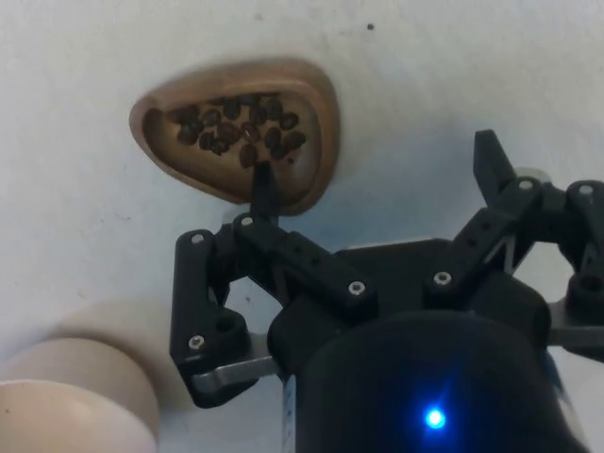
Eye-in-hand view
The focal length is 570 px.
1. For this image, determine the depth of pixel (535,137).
275 millimetres
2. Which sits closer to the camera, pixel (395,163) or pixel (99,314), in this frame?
pixel (395,163)
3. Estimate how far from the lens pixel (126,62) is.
264 millimetres
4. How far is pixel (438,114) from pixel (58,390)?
316 millimetres
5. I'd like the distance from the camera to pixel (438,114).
271 millimetres
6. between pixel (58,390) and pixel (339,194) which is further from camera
pixel (58,390)
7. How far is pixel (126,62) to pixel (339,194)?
121 millimetres
